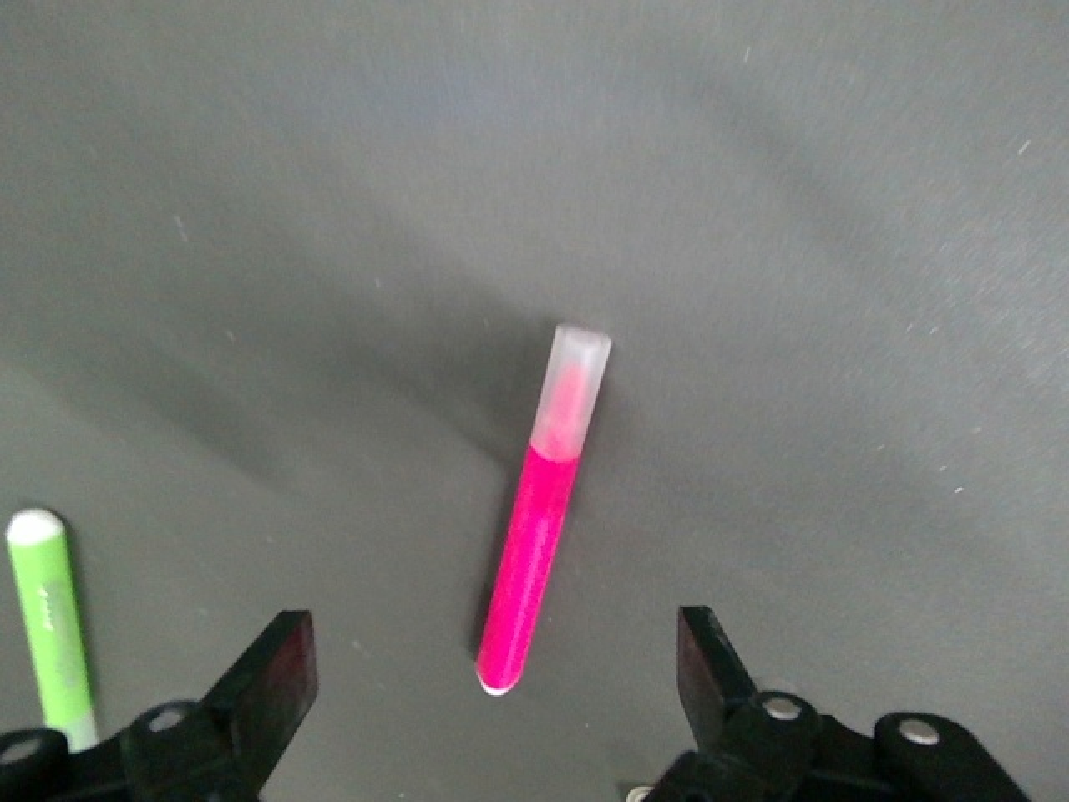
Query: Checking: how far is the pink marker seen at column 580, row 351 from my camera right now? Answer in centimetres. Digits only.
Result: 17.7
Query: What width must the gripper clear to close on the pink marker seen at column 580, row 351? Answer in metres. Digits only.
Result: 0.015
